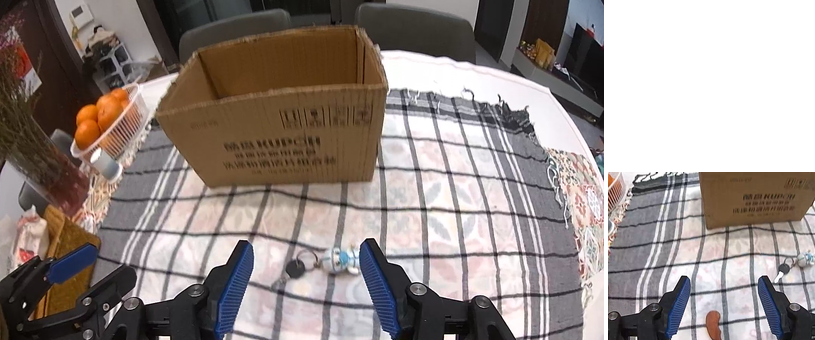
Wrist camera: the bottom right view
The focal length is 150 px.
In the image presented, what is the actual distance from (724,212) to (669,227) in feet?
0.43

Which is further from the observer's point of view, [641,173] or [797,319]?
[641,173]

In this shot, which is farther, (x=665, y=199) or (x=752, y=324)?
(x=665, y=199)

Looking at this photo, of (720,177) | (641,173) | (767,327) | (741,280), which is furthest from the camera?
(641,173)

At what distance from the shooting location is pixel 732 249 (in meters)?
0.28

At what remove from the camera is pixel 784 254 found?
0.27 metres

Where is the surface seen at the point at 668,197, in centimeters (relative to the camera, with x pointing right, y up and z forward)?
(-11.9, 15.3, 36.4)

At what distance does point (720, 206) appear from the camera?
0.804ft

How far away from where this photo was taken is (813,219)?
1.015 feet

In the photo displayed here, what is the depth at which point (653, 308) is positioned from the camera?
0.07 m

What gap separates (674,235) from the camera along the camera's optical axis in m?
0.31

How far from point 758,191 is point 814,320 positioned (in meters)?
0.21

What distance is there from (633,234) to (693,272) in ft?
0.59

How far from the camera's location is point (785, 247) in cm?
27.9

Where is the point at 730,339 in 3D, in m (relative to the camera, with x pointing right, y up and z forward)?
(0.027, -0.137, 0.213)

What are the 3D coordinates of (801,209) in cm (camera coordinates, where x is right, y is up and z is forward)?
(19.1, 9.8, 26.4)

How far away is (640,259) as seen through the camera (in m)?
0.29

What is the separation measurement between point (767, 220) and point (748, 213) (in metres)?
0.06

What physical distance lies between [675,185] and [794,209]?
327 millimetres

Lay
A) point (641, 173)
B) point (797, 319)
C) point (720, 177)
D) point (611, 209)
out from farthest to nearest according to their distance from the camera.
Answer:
point (641, 173) → point (611, 209) → point (720, 177) → point (797, 319)

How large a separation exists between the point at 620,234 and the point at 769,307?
1.188ft

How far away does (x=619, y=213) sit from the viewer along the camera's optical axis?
0.35 meters

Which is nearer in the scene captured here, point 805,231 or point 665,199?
point 805,231
